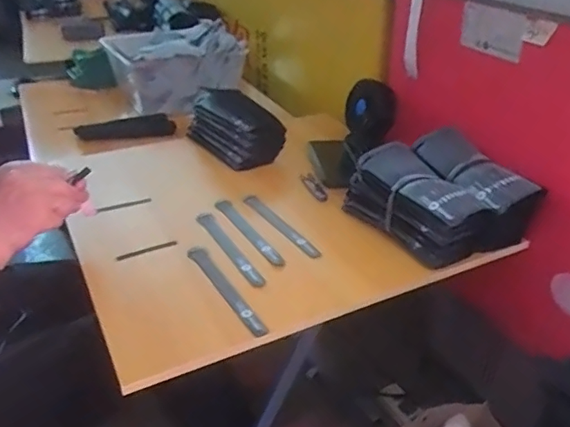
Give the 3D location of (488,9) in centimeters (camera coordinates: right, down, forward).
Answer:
(33.0, -33.1, 86.2)

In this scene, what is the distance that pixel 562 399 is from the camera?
458 mm

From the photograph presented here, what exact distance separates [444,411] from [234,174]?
0.580 meters

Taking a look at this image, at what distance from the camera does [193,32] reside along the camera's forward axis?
1.630 metres

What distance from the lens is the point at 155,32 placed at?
180.4 cm

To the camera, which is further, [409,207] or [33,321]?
[33,321]

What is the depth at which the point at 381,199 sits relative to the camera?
81.7 cm

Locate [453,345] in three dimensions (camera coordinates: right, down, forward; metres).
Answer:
(0.407, 0.320, 1.289)

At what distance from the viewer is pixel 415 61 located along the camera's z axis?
1.050m

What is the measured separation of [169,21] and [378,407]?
5.945ft

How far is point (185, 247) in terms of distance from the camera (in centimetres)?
81.2

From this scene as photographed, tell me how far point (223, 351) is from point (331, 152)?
2.025 ft

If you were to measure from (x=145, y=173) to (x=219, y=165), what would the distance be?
14.7 centimetres

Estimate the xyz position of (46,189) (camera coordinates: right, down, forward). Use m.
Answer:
(-0.322, -0.032, 0.745)

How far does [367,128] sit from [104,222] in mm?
524

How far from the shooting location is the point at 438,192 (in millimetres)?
759

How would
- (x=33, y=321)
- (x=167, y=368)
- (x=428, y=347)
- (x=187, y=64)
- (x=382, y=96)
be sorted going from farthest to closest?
(x=187, y=64) > (x=428, y=347) > (x=382, y=96) > (x=33, y=321) > (x=167, y=368)

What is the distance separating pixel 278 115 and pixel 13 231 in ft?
4.194

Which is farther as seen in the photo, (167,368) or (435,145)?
(435,145)

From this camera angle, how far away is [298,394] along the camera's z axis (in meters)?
1.287

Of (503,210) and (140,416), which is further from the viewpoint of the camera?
(140,416)

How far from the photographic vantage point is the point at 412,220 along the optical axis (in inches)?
29.86

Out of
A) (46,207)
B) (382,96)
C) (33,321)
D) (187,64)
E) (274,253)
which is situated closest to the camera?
(46,207)
